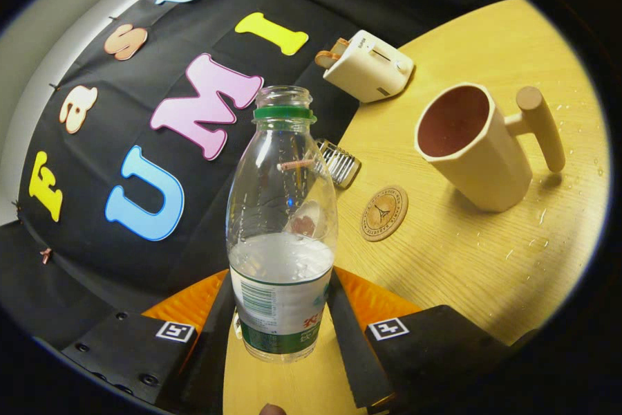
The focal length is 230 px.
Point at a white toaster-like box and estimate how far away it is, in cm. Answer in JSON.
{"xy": [368, 66], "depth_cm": 39.9}
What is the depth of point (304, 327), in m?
0.106
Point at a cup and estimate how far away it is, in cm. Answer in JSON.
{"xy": [475, 145], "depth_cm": 10.3}
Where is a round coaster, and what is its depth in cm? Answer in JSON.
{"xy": [383, 213], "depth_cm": 30.7}
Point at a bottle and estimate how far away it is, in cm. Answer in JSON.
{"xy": [282, 225], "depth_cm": 10.2}
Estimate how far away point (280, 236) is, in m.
0.101
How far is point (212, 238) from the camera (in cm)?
69.1
